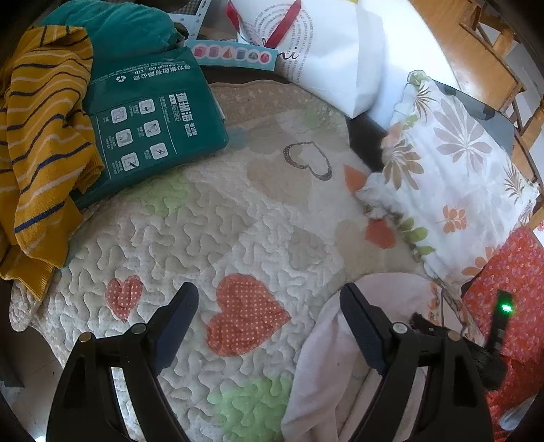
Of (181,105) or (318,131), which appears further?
(318,131)

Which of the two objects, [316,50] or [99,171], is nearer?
[99,171]

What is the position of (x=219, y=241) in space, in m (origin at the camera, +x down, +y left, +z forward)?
(0.015, 0.055, 0.230)

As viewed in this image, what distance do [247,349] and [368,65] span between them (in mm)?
620

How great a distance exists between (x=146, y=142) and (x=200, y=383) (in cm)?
26.9

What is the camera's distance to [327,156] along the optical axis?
0.420 m

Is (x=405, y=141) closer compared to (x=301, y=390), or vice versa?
(x=301, y=390)

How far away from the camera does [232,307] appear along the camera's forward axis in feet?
0.663

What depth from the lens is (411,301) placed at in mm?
314

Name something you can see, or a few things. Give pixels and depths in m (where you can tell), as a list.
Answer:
- heart-patterned quilt [211,224]: 0.236 m
- floral pillow [452,177]

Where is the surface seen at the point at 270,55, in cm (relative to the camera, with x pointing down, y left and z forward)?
(-36.9, -0.4, 33.6)

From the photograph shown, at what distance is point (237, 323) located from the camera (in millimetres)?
195

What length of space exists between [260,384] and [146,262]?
6.58 inches

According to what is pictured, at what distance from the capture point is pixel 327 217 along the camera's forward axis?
0.329 metres

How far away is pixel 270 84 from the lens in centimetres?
38.1

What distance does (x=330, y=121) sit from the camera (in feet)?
1.690

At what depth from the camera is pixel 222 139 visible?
0.276 meters

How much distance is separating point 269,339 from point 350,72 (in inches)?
21.63
